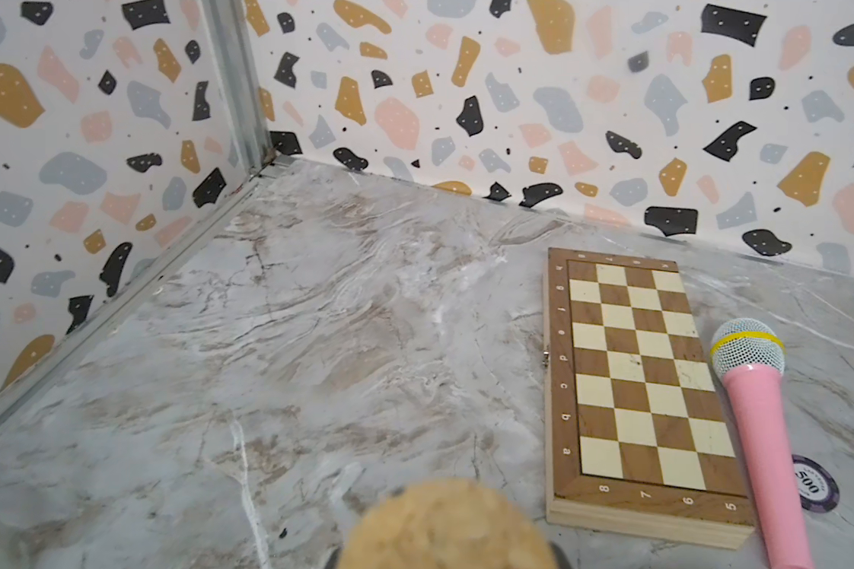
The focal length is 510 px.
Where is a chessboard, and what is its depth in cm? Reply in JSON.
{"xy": [644, 474], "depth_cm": 32.5}
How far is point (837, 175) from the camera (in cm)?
49.9
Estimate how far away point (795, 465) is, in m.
0.36
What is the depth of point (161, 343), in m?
0.42
